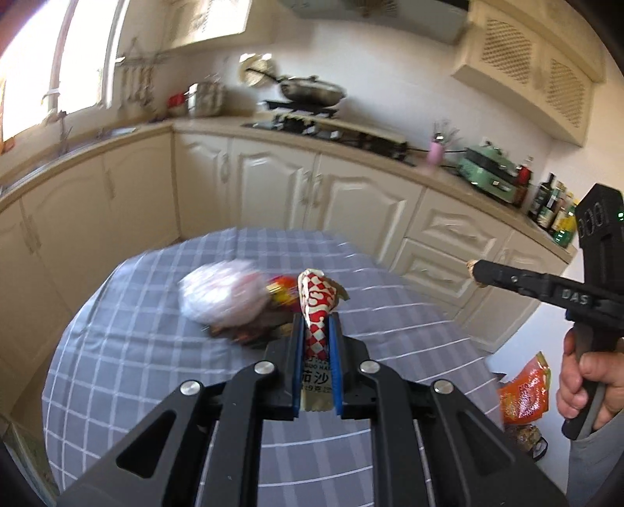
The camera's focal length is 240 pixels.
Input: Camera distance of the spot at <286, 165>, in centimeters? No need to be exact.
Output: Maybe 90 centimeters.
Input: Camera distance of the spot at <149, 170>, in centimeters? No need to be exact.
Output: Maybe 93 centimeters.
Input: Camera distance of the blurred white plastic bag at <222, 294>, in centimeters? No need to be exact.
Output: Maybe 22 centimeters.
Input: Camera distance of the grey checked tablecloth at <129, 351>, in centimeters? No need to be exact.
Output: Maybe 19 centimeters.
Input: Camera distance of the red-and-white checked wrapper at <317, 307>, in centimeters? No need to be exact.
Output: Maybe 12 centimeters.
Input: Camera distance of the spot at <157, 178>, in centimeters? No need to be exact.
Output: Maybe 100 centimeters.
